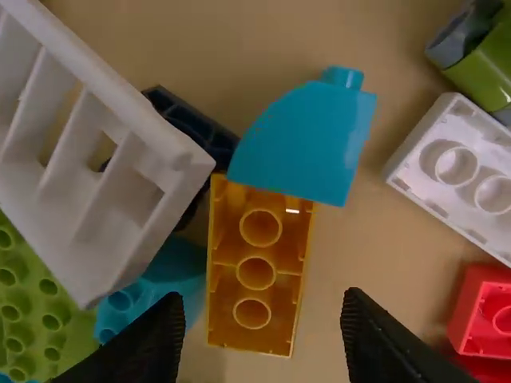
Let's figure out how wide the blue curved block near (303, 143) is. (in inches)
1.0 in
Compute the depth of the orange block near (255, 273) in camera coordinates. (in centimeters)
10.5 cm
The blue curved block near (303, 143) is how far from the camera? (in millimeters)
77 mm
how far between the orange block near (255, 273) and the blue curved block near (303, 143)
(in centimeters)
5.0 cm
